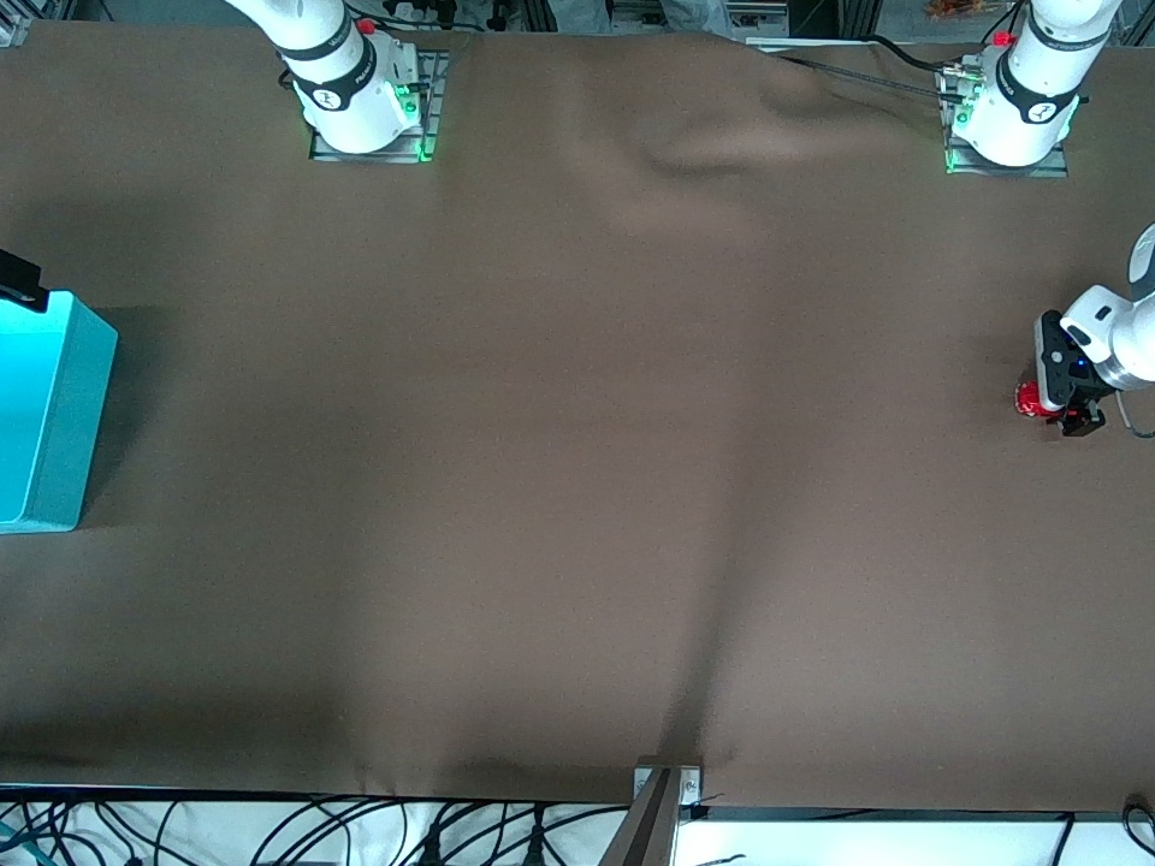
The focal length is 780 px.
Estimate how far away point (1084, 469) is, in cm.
108.6
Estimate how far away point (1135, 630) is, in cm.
101.9
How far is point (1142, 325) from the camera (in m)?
0.829
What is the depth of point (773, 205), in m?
1.218
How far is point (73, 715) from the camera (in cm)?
98.3
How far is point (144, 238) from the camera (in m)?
1.207
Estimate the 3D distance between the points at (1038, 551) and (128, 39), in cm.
166.2
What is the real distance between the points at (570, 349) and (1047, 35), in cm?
77.0
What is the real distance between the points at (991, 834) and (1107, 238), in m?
0.867
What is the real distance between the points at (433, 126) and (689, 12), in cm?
79.1
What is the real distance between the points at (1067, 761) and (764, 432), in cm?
56.0
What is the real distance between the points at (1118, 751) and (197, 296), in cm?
141.6
